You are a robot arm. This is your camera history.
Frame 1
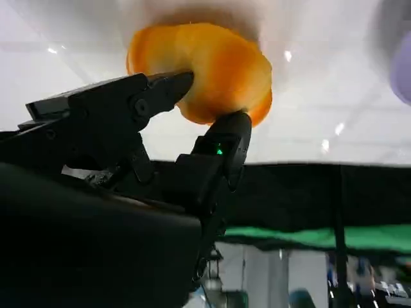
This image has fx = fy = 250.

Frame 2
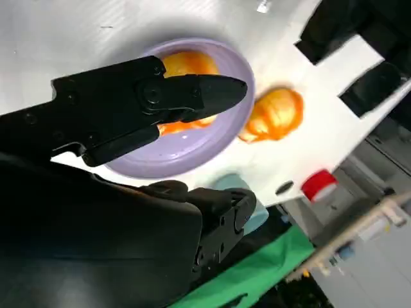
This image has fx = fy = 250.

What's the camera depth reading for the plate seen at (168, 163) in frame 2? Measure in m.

0.351

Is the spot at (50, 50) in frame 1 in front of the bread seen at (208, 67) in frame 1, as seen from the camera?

nope

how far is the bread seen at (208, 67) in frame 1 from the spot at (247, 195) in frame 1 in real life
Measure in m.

0.619

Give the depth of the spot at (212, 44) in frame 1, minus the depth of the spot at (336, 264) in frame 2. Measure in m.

-2.116

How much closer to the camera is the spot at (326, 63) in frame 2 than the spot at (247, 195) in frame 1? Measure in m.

0.346

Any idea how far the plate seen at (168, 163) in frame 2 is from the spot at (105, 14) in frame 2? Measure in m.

0.200

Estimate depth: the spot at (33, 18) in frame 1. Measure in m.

0.164

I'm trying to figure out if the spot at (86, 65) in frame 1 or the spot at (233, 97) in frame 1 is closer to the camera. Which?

spot at (233, 97) in frame 1

